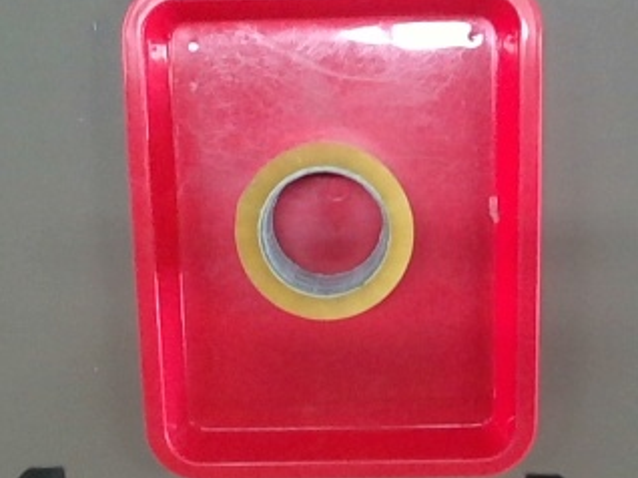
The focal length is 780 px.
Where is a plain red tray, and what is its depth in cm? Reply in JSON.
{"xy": [414, 71], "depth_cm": 51.9}
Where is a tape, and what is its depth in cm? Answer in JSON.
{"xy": [311, 296], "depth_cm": 49.2}
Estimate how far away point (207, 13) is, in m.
0.507
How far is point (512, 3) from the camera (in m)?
0.487
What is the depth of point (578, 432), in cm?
55.4
